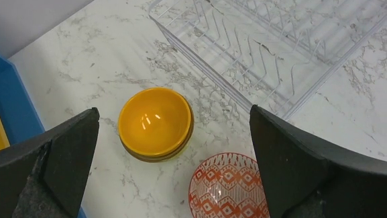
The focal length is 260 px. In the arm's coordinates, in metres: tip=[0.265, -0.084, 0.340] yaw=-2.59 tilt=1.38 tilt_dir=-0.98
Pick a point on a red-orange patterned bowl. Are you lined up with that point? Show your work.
Red-orange patterned bowl: at (229, 196)
Where the gripper would land if lowered vertically: (214, 183)
Offset right in the picture ≈ 0.021 m
Offset up in the picture ≈ -0.019 m
Picture right, in the arm's axes = (cos(yaw), sin(yaw)) = (cos(-2.59), sin(-2.59)) = (-0.852, -0.524)
Picture up, in the arm's axes = (-sin(yaw), cos(yaw)) = (0.524, -0.852)
Move = offset right · picture right + offset up · picture up = 0.021 · (-0.852, -0.524) + (-0.019) · (0.524, -0.852) = (-0.028, 0.005) m
Target = tip + move = (0.265, -0.084) + (-0.028, 0.005) = (0.237, -0.079) m
Distance to move = √((-0.028)² + 0.005²) = 0.028 m
Lined up (within 0.02 m)? 0.028 ≥ 0.02, so no
